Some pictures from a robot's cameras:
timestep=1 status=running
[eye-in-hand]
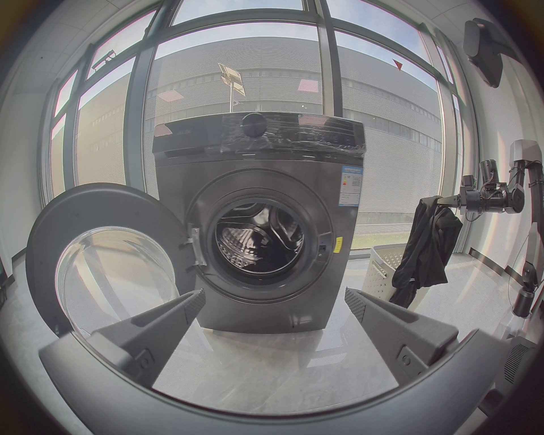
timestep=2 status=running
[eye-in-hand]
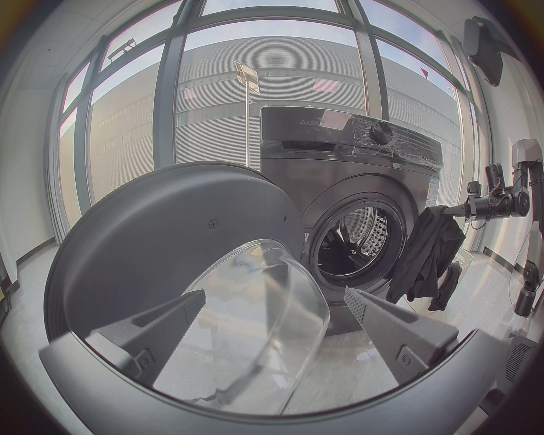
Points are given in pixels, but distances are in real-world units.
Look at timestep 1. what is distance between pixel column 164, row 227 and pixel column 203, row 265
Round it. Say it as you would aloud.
Twenty centimetres
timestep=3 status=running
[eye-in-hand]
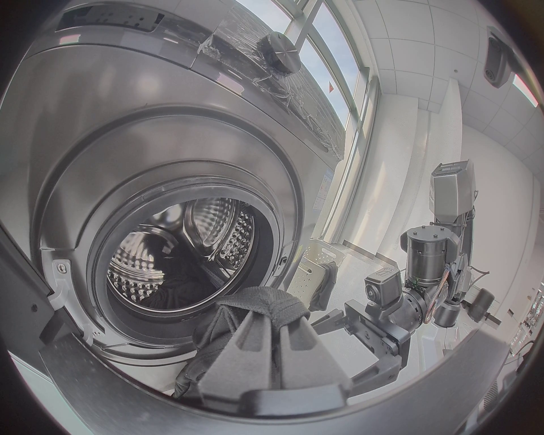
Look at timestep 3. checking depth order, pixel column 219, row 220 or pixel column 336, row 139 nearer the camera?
Pixel column 336, row 139
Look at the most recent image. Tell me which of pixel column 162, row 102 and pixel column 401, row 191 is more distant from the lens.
Pixel column 401, row 191
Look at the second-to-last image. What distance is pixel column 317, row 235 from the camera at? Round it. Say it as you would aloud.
Thirty-eight centimetres
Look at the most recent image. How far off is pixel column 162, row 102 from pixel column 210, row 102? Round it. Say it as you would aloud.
Four centimetres
